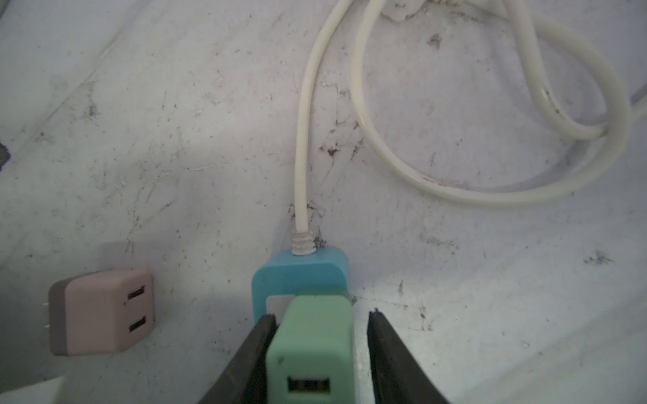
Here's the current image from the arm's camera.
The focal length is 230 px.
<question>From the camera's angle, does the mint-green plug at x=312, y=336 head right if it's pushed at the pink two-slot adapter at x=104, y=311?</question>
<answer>no</answer>
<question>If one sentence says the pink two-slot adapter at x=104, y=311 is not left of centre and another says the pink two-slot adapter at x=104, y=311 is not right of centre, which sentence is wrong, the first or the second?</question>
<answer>the first</answer>
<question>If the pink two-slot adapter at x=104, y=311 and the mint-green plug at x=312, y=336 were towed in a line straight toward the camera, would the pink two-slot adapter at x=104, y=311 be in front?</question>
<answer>no</answer>
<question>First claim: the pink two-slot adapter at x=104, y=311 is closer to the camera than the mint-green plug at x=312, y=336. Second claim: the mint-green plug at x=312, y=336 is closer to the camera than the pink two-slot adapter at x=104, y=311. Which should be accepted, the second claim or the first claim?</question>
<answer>the second claim</answer>
